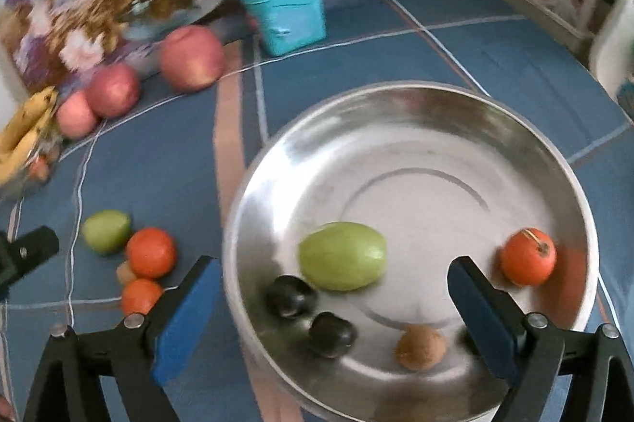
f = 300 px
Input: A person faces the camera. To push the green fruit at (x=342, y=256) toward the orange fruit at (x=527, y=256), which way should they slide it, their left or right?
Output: Left
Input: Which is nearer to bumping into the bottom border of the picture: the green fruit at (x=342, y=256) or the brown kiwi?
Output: The brown kiwi
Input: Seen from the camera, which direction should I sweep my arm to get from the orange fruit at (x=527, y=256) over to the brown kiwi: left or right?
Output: Left
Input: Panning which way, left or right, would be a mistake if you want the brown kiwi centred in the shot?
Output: Left
